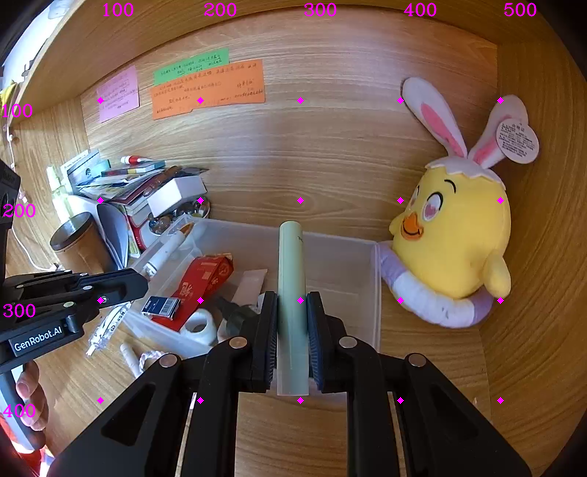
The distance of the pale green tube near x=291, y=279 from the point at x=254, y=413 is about 145mm.
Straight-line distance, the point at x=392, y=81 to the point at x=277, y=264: 279mm.
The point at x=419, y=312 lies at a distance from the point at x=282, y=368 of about 137mm.
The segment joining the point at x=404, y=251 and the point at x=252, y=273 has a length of 188mm.
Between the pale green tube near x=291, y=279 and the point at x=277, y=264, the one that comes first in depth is the pale green tube near x=291, y=279.
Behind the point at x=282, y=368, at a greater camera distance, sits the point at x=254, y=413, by 67mm.
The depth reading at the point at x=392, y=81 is 201mm.
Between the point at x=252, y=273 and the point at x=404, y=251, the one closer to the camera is the point at x=404, y=251.
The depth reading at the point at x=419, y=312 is 168mm.
